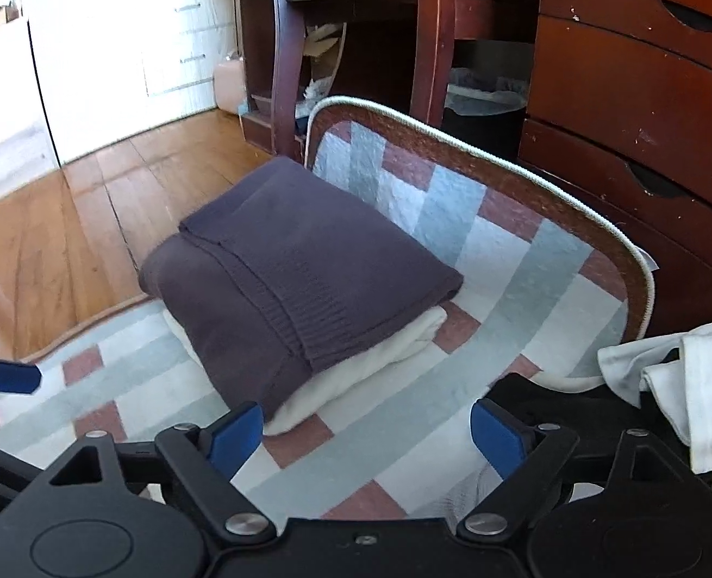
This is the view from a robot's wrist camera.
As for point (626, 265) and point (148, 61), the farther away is point (148, 61).
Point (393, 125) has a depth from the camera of 436 mm.
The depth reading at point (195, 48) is 1181 mm.
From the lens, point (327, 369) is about 349 mm away.
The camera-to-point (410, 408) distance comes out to 427 mm.
